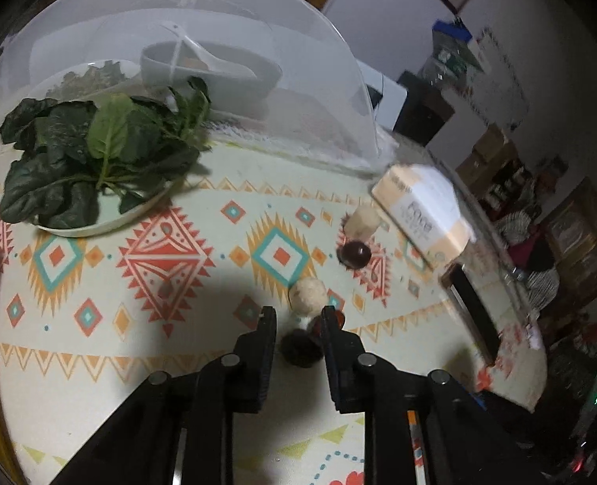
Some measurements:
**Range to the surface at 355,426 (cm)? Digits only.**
13.5

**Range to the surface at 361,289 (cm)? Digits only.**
21.3

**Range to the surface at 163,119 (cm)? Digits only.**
14.5

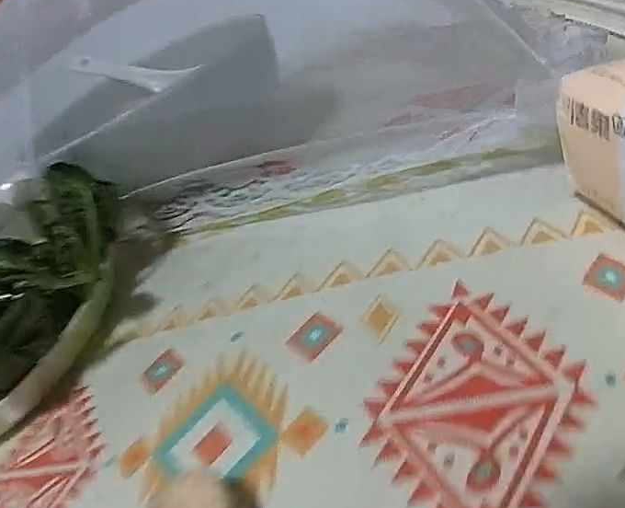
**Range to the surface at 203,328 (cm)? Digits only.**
24.6

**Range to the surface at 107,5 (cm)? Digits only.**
33.0

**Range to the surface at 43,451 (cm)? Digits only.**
22.4

